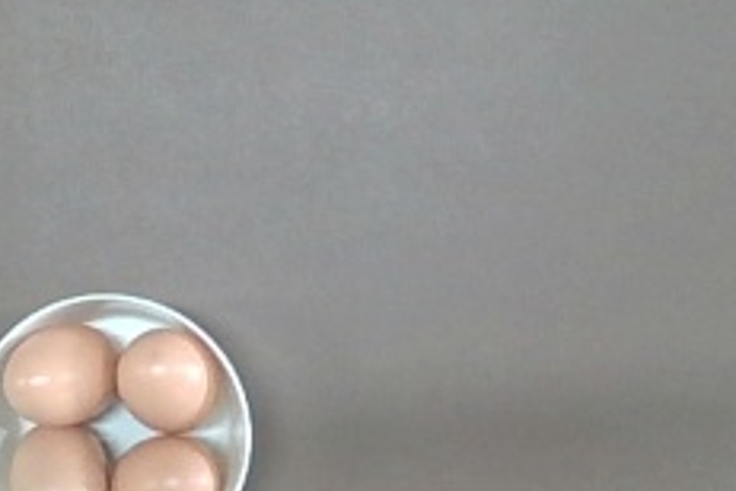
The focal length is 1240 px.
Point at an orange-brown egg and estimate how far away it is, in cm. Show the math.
Pixel: (62, 463)
Edge pixels: (11, 483), (106, 483)
Span in pixels = 106 - 11 = 95 px
Real span ≈ 4.0 cm
Depth = focal length * real span / span in pixels = 1240 * 4.0 / 95 = 52.2 cm
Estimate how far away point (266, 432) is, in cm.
55.8
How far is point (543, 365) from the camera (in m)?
0.551
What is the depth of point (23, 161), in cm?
55.2
